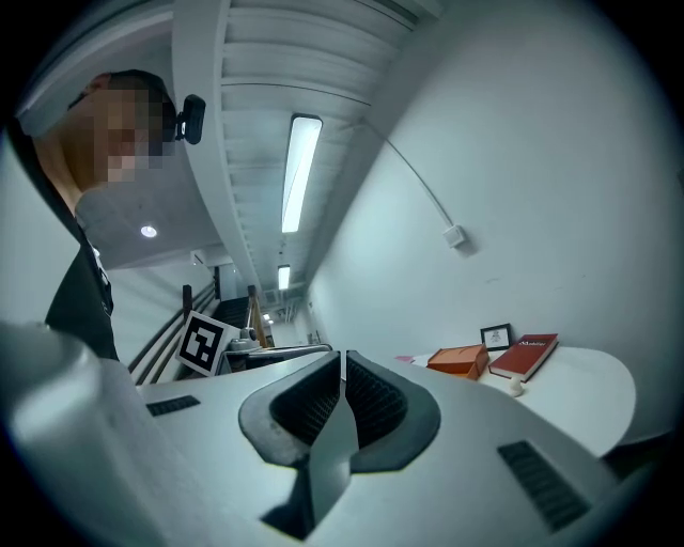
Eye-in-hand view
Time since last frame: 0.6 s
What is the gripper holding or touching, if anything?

The gripper doesn't appear to be holding any object.

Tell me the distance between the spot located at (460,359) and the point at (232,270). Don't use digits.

Five thousand nine hundred ninety-three millimetres

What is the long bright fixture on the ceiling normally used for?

It is used to light up the room.

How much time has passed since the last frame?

0.6 seconds

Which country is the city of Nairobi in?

Nairobi is in Kenya.

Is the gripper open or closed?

The gripper looks closed, with its fingertips together.

